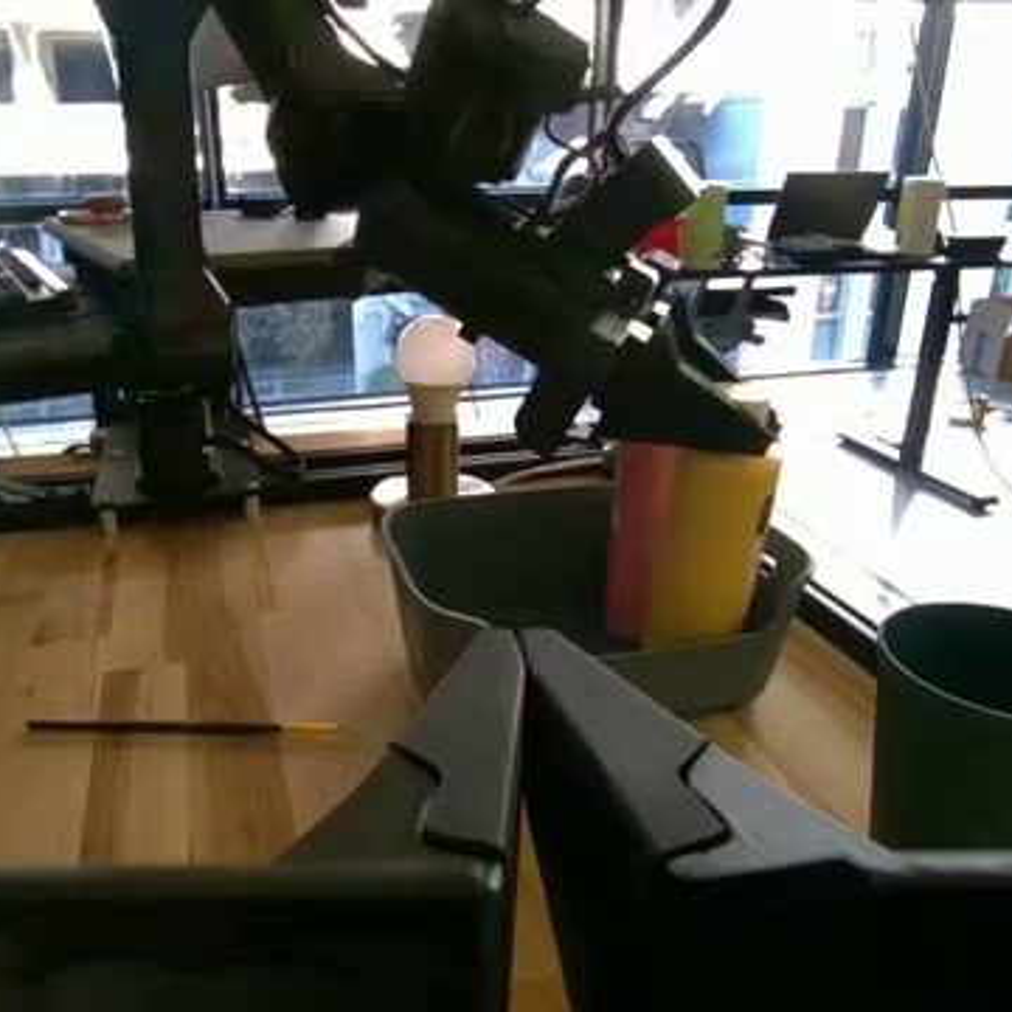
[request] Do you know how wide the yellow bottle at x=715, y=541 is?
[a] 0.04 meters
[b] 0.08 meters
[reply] b
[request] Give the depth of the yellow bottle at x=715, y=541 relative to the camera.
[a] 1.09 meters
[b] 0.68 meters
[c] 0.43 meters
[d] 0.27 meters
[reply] c
